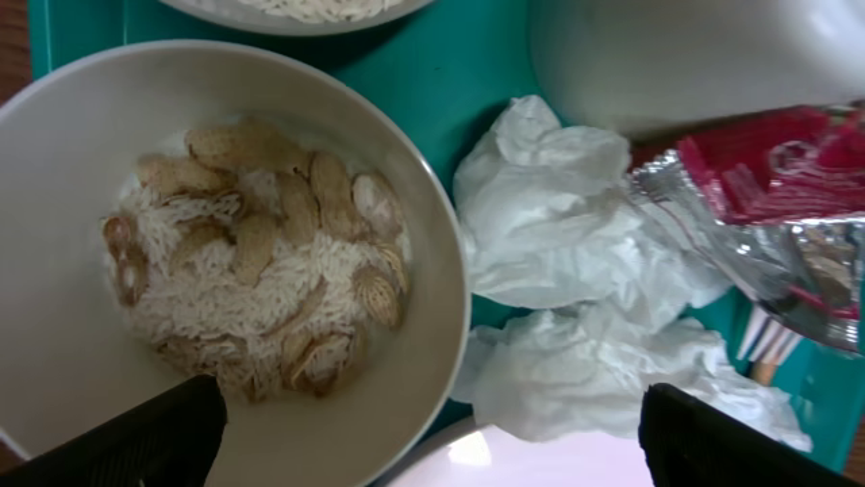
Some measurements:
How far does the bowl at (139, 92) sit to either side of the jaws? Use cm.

left 7.0 centimeters

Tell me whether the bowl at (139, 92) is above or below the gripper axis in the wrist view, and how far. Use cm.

up 5.9 centimeters

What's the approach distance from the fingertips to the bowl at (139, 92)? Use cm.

3.9 centimeters

